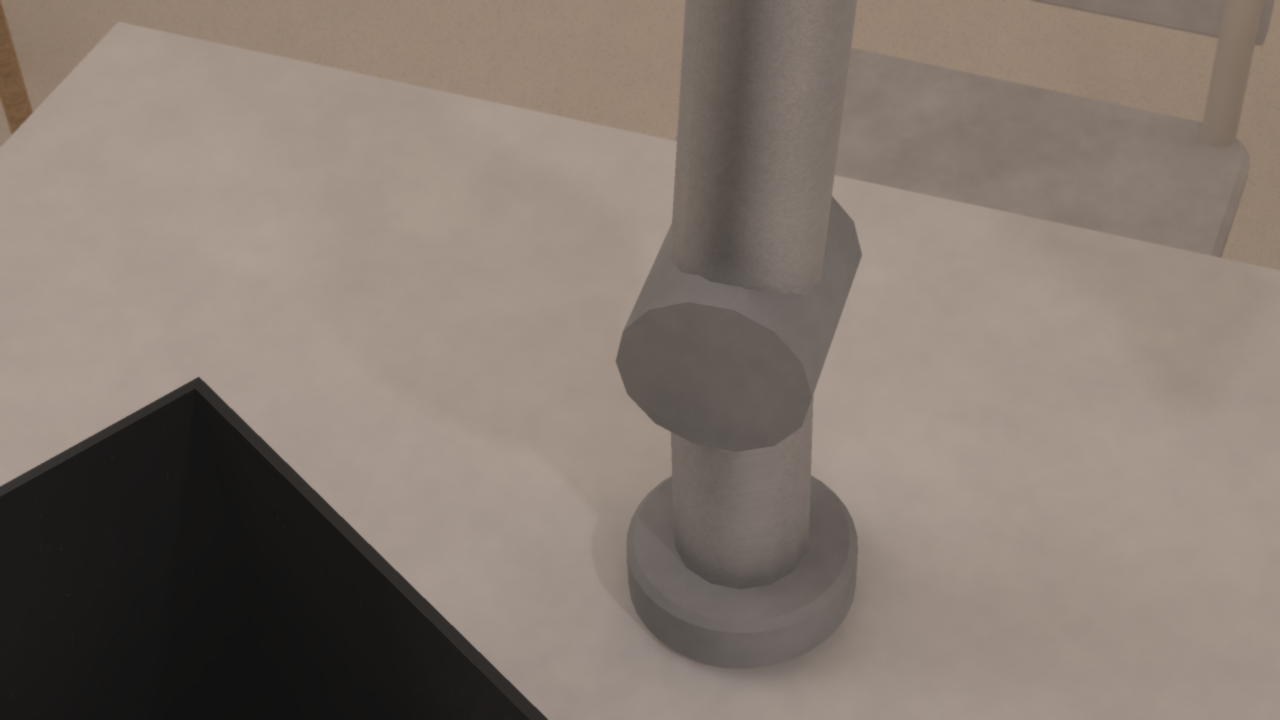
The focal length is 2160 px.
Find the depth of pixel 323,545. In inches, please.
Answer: 33.4
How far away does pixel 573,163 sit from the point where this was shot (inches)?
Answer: 52.4
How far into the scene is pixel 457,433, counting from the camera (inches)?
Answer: 46.0
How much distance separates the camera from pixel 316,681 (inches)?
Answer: 37.5
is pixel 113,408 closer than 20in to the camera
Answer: no
